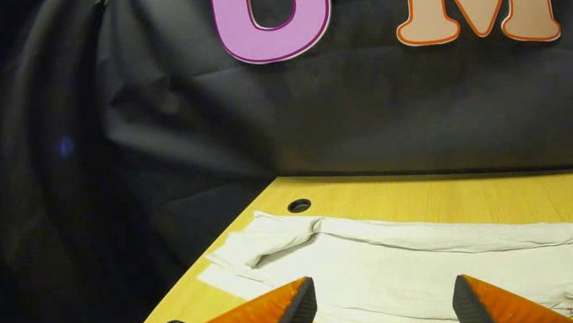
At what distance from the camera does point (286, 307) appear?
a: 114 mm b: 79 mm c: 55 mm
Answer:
a
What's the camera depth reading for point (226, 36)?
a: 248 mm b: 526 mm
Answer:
b
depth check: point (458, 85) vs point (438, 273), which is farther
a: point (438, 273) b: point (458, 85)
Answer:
b
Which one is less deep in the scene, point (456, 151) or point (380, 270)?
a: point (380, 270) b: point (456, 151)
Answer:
a
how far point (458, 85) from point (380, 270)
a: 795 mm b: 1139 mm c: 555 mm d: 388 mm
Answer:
d
